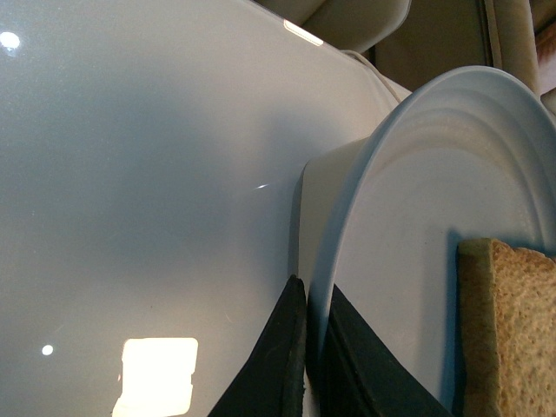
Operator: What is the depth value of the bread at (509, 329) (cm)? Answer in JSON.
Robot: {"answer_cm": 13.8}
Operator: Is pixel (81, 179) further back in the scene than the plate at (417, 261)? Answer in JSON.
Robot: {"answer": true}
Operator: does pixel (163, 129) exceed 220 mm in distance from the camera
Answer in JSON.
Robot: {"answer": true}
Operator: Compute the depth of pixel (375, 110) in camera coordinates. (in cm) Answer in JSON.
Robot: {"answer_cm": 58.5}
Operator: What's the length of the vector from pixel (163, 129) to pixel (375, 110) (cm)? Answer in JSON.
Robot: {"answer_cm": 36.6}
